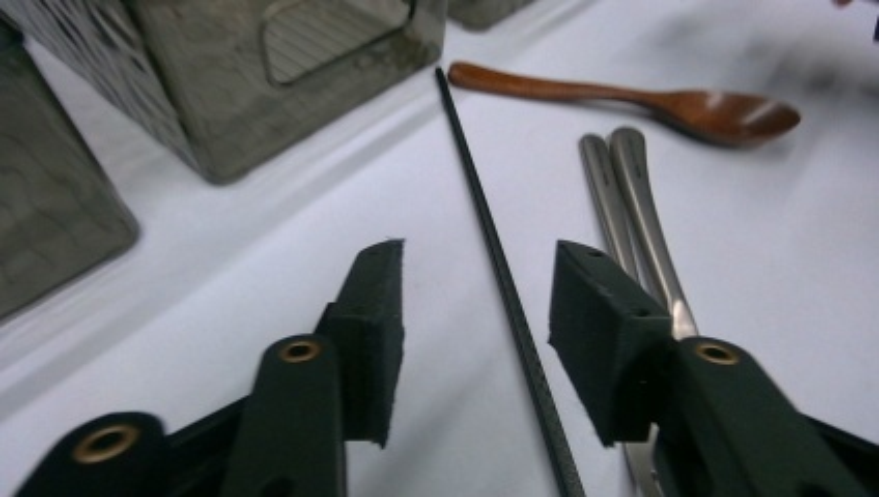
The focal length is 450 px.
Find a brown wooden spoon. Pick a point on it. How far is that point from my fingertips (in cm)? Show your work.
Where the fingertips would meet: pixel (478, 278), depth ≈ 11.4 cm
Brown wooden spoon: pixel (736, 119), depth ≈ 22.9 cm
Ahead = object depth - fingertip depth = 22.9 - 11.4 = 11.5 cm
Right of the fingertips ≈ 14.3 cm
Down from the fingertips ≈ -7.4 cm
Straight-line distance = √(ahead² + right² + down²) = √(11.5² + 14.3² + (-7.4)²) = 19.8 cm
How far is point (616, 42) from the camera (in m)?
0.287
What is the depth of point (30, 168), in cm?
12.5
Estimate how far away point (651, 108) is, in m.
0.237
